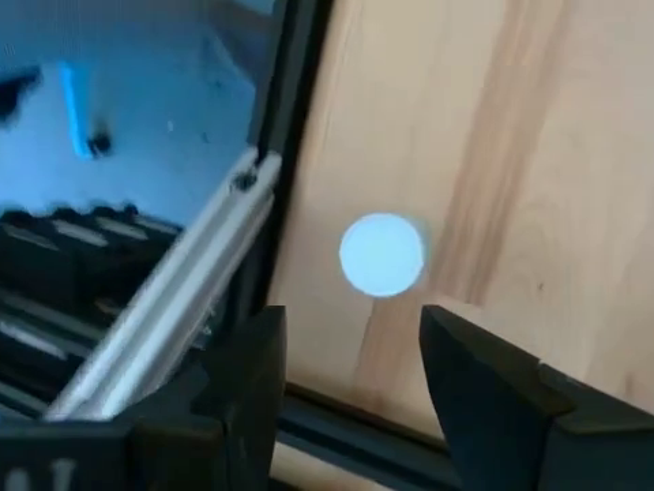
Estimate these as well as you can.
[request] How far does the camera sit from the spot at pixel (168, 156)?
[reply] 113.6cm.
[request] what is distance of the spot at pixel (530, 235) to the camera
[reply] 18.4cm.
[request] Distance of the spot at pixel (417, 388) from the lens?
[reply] 20.6cm.
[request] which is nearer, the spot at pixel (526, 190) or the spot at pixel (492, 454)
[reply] The spot at pixel (492, 454).
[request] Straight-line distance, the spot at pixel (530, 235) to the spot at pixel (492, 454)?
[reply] 12.6cm.
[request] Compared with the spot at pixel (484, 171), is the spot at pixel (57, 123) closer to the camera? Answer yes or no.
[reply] No.
